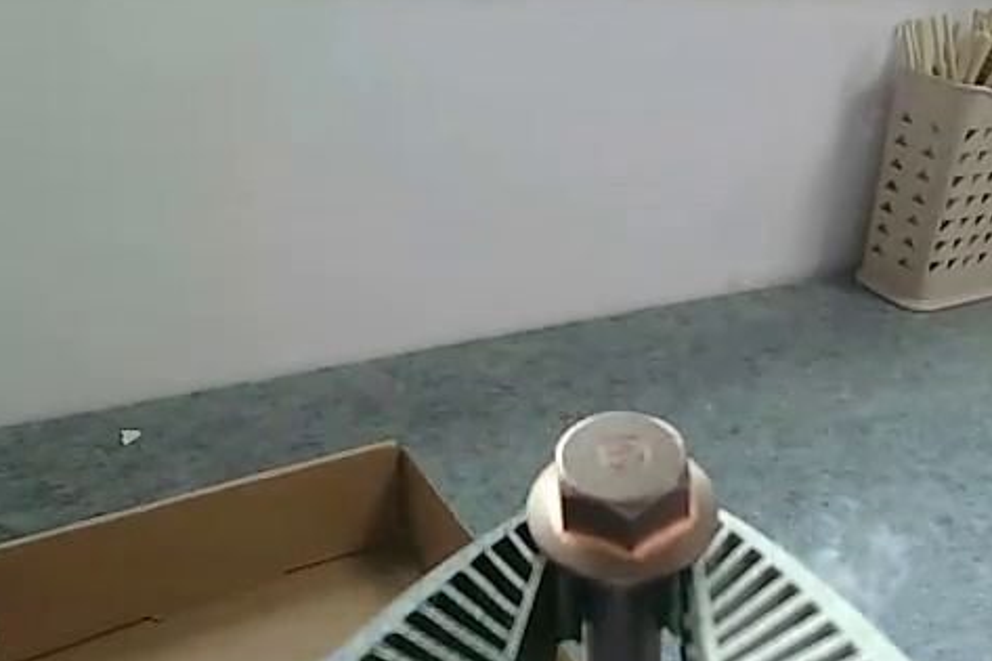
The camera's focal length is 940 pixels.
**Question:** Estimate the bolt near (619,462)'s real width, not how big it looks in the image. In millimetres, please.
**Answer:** 15 mm

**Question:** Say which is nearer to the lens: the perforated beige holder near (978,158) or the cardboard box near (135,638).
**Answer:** the cardboard box

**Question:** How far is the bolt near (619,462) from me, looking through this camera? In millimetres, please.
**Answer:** 112 mm

